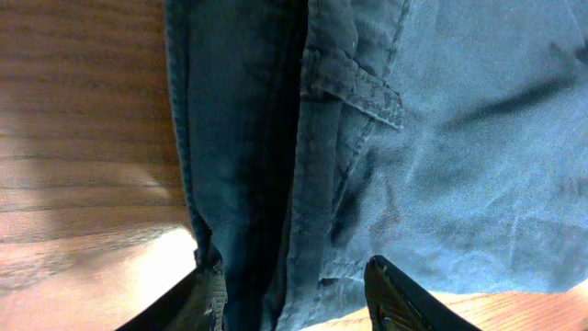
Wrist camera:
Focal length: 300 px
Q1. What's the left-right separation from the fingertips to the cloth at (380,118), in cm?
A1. 3.6 cm right

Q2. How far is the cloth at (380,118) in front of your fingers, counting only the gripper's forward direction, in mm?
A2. Approx. 49 mm

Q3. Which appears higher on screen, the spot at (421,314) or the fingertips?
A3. The fingertips

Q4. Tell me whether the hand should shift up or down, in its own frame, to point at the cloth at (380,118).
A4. Up

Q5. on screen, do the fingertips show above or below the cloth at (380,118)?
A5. Below

